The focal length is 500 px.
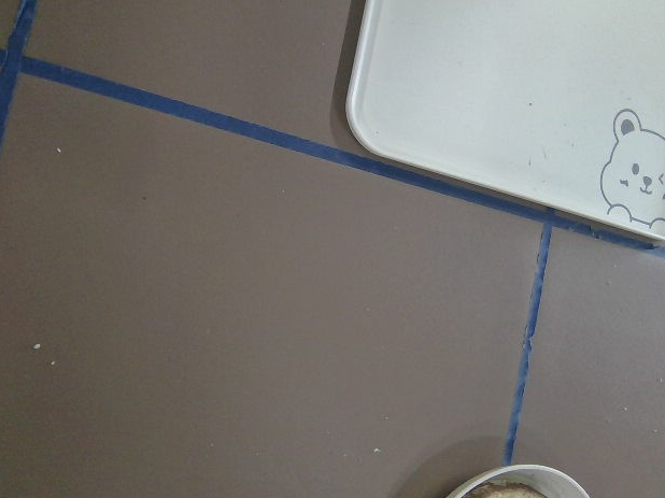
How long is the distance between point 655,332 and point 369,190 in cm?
32.4

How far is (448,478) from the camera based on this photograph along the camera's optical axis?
15.32 inches

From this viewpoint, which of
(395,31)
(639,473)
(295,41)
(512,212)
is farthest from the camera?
(639,473)

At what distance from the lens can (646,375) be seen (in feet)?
1.533

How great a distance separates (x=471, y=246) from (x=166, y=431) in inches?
10.13

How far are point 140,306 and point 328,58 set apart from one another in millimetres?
208

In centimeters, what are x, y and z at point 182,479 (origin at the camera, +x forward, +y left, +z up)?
(32.0, 9.6, -14.7)

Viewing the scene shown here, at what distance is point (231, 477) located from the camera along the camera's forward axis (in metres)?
0.330

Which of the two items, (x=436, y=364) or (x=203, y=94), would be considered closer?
(x=203, y=94)

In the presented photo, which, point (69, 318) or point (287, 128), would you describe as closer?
point (69, 318)

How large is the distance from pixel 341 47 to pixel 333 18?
20 mm

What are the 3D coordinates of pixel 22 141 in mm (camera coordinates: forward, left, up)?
(287, 177, 61)

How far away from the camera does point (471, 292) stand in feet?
1.298

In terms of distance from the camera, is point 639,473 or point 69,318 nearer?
point 69,318

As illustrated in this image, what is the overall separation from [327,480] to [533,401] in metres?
0.187

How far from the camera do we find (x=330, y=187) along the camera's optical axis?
0.353 metres

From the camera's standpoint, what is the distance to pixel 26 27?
0.287 m

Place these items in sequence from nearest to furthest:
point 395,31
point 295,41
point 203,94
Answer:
point 203,94
point 295,41
point 395,31

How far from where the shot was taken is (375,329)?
36.6 cm

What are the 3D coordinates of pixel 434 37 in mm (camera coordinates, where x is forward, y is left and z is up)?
(378, -77, 160)

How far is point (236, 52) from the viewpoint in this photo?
0.329 metres

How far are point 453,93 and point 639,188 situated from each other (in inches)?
8.38

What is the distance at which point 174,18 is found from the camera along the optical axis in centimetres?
31.5
